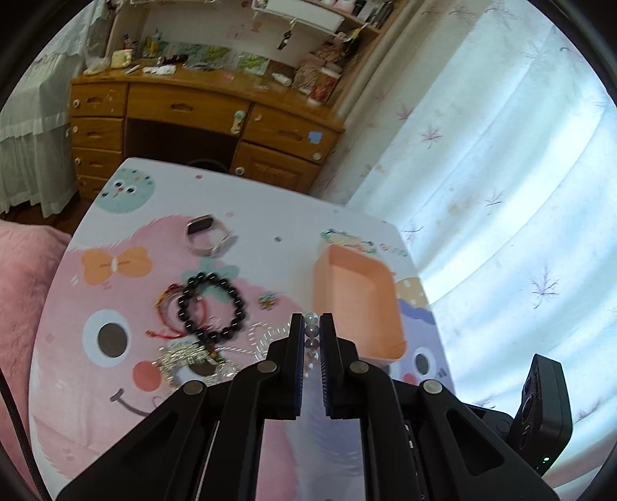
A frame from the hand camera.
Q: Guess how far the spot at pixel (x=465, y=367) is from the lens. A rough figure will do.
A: 0.35 m
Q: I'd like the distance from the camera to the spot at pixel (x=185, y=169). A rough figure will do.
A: 0.39 m
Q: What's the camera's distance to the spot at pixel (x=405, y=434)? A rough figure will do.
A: 0.05 m
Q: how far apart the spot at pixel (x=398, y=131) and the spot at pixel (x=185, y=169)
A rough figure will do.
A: 0.50 m
